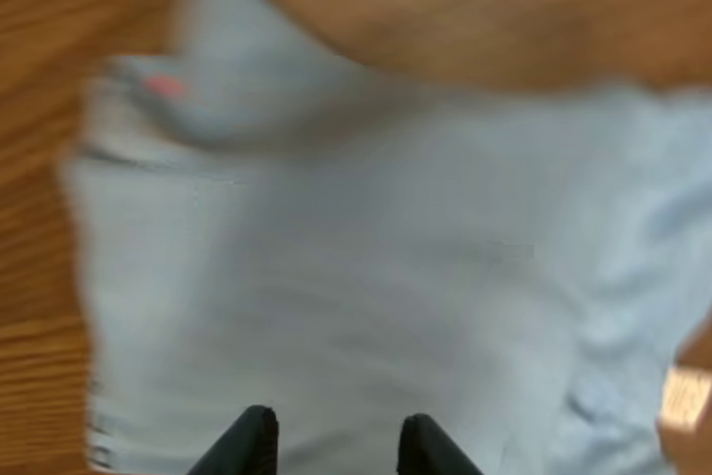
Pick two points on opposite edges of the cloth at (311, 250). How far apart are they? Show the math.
Real span ≈ 27.5 cm
Edge pixels: (69, 199), (694, 333)
Span in the image = √((694 − 69)² + (333 − 199)²) = 639 px
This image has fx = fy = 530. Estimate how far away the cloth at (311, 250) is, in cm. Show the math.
Distance = focal length × real span / span in the image = 530 × 27.5 / 639 = 22.8 cm
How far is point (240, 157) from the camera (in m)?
0.218
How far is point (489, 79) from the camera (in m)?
0.203
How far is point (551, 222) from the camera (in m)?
0.217
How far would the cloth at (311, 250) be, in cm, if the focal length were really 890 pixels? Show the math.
Distance = focal length × real span / span in the image = 890 × 27.5 / 639 = 38.3 cm
